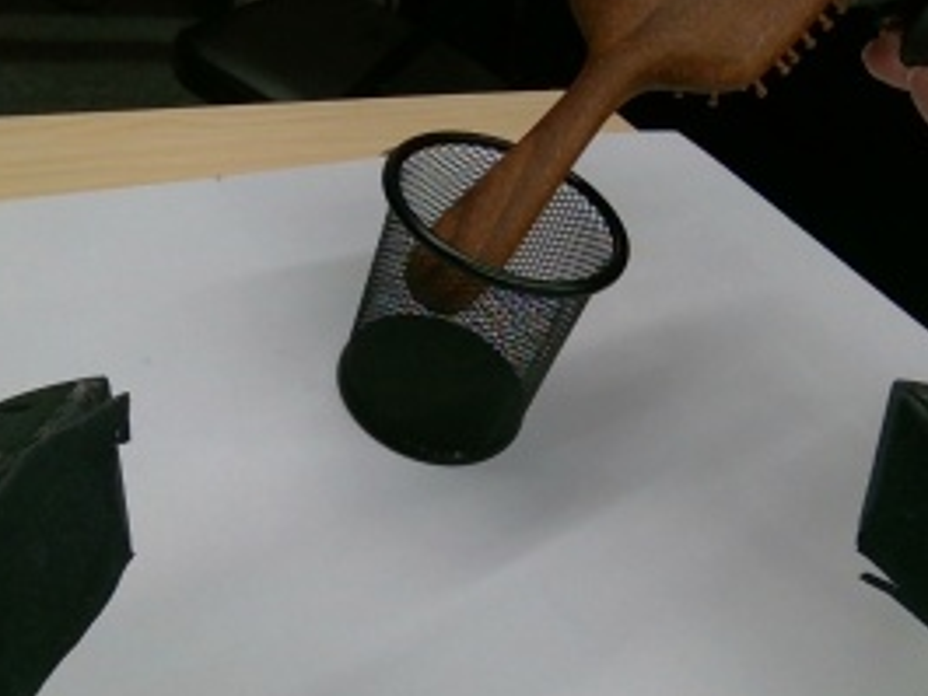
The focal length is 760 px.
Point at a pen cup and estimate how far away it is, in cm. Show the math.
Position in the image: (442, 368)
Endpoints: (371, 259), (558, 348)
Span in pixels = √((558 − 371)² + (348 − 259)²) = 207 px
True span ≈ 7.4 cm
Distance from the camera = focal length × true span ÷ span in pixels = 760 × 7.4 ÷ 207 = 27.2 cm
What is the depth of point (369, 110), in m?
0.522
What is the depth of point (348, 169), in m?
0.432
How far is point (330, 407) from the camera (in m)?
0.310
